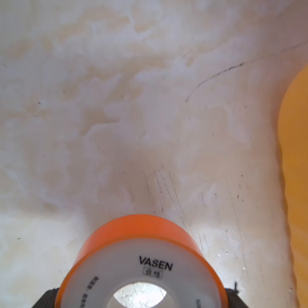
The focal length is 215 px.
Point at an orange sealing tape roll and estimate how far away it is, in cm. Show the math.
Position in the image: (136, 244)
Opposite edges: (56, 297), (227, 297)
Apparent span = 227 − 56 = 171 px
True span ≈ 6.4 cm
Distance from the camera = focal length × true span ÷ apparent span = 215 × 6.4 ÷ 171 = 8.0 cm
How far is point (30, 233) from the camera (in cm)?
14.8
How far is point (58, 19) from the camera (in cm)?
13.5
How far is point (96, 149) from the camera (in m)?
0.141
